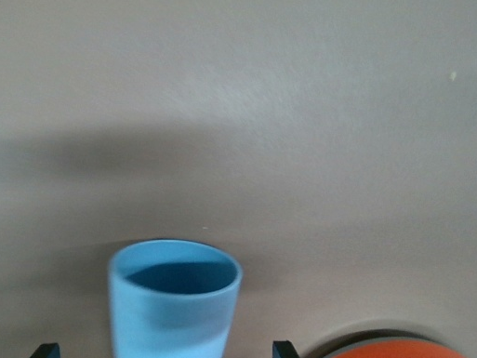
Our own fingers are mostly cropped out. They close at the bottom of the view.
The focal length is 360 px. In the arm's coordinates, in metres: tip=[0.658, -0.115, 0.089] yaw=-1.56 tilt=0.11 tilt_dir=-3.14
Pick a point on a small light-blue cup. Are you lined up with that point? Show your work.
Small light-blue cup: at (175, 312)
Where the gripper would land: (170, 314)
Error right in the image ≈ 0.002 m
Error up in the image ≈ 0.001 m
Image right, in the arm's axes = (cos(yaw), sin(yaw)) = (cos(-1.56), sin(-1.56)) = (0.011, -1.000)
Image up, in the arm's axes = (-sin(yaw), cos(yaw)) = (1.000, 0.011)
Move = error right * image right + error up * image up = 0.002 * (0.011, -1.000) + 0.001 * (1.000, 0.011) = (0.001, -0.002) m
New position = tip + move = (0.658, -0.115) + (0.001, -0.002) = (0.659, -0.117) m
Distance to move = sqrt(0.001^2 + (-0.002)^2) = 0.002 m
Lined up (within 0.02 m)? 0.002 < 0.02, so yes
